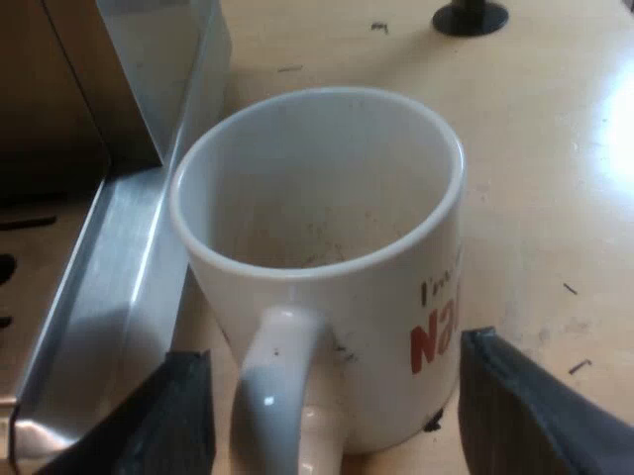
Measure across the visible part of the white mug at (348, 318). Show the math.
True span ≈ 12.1 cm
Endpoints: (295, 92), (380, 449)
Apparent span = √((380 − 295)² + (449 − 92)²) = 367 px
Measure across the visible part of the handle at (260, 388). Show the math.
True span ≈ 1.5 cm
Endpoints: (237, 383), (302, 399)
Apparent span = √((302 − 237)² + (399 − 383)²) = 67 px
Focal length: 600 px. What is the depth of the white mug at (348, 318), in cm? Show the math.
Distance = focal length × true span ÷ apparent span = 600 × 12.1 ÷ 367 = 19.8 cm
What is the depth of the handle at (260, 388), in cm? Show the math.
Distance = focal length × true span ÷ apparent span = 600 × 1.5 ÷ 67 = 13.4 cm
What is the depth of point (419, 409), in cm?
19.8
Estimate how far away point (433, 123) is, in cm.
17.6
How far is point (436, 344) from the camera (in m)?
0.181
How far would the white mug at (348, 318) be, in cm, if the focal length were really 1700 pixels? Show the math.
Distance = focal length × true span ÷ apparent span = 1700 × 12.1 ÷ 367 = 56.0 cm
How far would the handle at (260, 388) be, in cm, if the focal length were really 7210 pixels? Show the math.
Distance = focal length × true span ÷ apparent span = 7210 × 1.5 ÷ 67 = 161.4 cm
